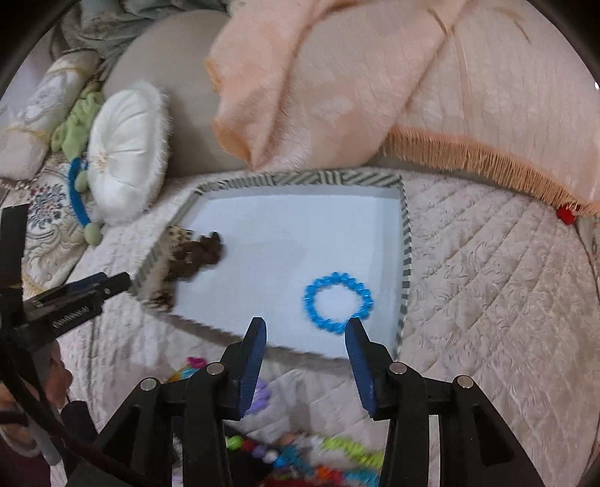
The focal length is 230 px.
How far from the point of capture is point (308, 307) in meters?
0.211

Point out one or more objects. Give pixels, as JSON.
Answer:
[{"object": "blue spiral hair tie", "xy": [338, 301]}]

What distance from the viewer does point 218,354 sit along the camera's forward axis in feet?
0.686

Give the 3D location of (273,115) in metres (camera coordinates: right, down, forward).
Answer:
(-0.046, -0.242, 0.314)

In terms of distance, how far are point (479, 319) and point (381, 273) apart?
0.370ft

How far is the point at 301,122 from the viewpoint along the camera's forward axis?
1.058 feet

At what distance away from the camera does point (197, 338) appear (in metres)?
0.224

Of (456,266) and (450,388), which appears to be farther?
(456,266)

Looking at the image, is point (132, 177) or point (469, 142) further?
point (132, 177)

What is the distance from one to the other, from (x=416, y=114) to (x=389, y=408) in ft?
1.061

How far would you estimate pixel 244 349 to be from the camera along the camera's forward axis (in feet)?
0.293

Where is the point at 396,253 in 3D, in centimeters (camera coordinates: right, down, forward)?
(10.0, -1.3, 22.9)

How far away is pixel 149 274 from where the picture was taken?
0.281m

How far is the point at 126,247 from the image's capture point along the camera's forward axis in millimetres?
389

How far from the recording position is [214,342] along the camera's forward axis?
0.715 ft

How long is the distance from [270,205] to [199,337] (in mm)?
202

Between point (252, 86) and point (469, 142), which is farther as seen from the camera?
point (252, 86)

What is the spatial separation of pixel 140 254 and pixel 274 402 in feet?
1.183
